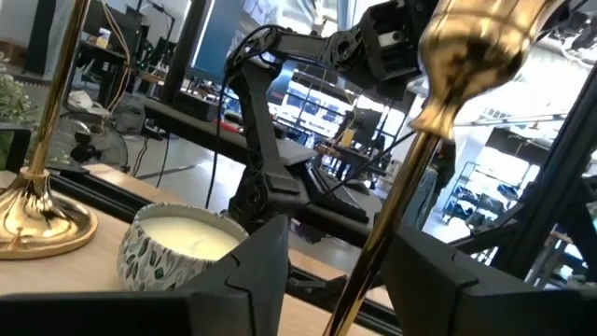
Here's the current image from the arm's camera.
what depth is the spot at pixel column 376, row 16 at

249 millimeters

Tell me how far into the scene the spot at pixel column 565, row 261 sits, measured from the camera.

3835 millimeters

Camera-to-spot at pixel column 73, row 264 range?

150 millimeters

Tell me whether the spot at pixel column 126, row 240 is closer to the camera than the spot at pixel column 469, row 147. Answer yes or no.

yes

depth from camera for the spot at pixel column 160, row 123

840 millimeters

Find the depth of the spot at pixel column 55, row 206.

164 millimeters

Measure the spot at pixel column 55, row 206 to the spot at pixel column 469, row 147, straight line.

5007 millimeters

